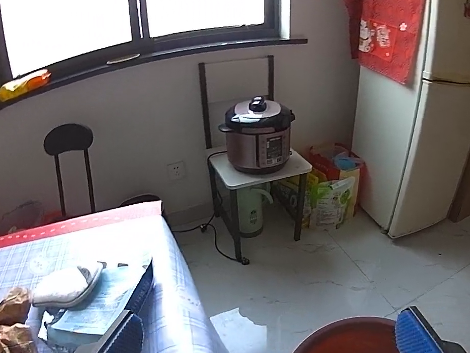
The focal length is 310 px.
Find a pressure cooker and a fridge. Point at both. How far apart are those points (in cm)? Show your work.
Pressure cooker: at (256, 129), depth ≈ 114.9 cm
Fridge: at (414, 131), depth ≈ 121.6 cm
Gap in the image plane ≈ 68.2 cm
Depth gap = 121.6 - 114.9 = 6.7 cm
Distance = √(gap in the image plane² + depth gap²) = √(68.2² + 6.7²) = 68.5 cm
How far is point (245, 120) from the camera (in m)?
1.137
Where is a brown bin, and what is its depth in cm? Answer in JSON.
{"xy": [346, 352], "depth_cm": 47.1}
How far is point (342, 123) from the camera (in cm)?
175.1
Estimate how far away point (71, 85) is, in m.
1.048
